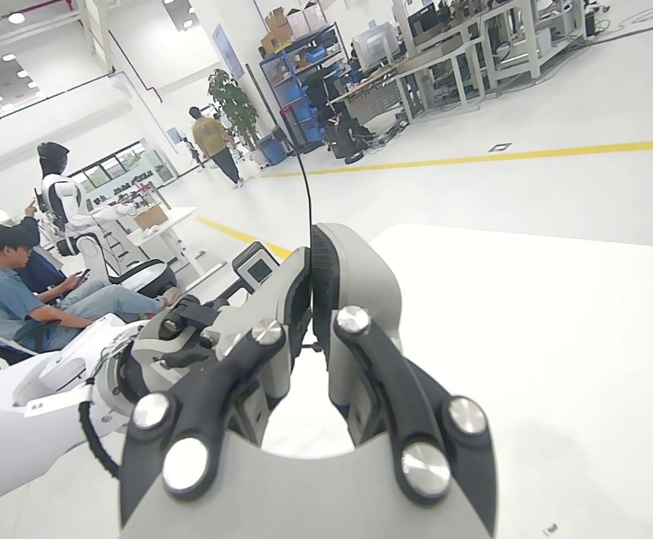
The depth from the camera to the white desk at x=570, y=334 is 0.40 m.
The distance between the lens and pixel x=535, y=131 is 2.38 m.
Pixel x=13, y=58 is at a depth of 4.66 m.
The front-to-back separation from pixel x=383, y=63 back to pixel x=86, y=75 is 1.38 m.
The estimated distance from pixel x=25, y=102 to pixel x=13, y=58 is 0.69 m.
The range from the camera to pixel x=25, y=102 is 4.87 m.
